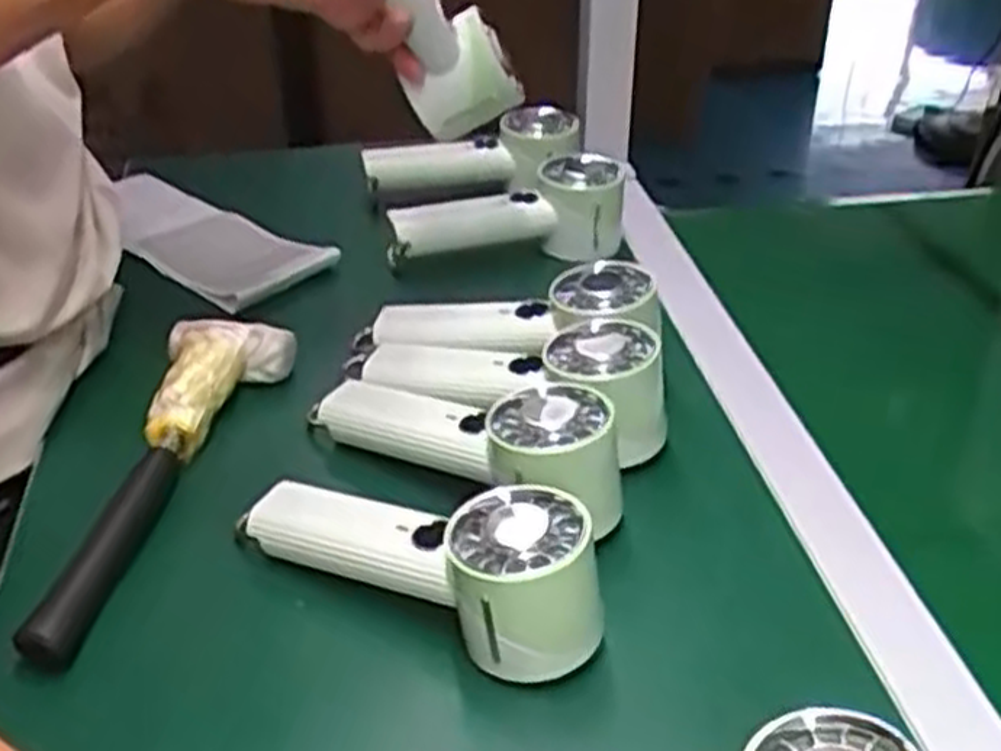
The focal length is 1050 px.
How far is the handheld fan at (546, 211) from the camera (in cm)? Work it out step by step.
Opposite edges: (387, 214), (623, 206)
Real size ≈ 16.8 cm
Size in pixels = √((623 - 387)² + (214 - 206)²) = 236 px
Distance = focal length · real size / size in pixels = 1050 · 16.8 / 236 = 74.7 cm
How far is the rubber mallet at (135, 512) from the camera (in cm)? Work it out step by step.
Opposite edges: (266, 324), (18, 652)
Real size ≈ 21.9 cm
Size in pixels = √((266 - 18)² + (652 - 324)²) = 411 px
Distance = focal length · real size / size in pixels = 1050 · 21.9 / 411 = 55.9 cm
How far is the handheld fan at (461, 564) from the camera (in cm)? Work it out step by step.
Opposite edges: (241, 532), (594, 541)
Real size ≈ 16.5 cm
Size in pixels = √((594 - 241)² + (541 - 532)²) = 353 px
Distance = focal length · real size / size in pixels = 1050 · 16.5 / 353 = 49.1 cm
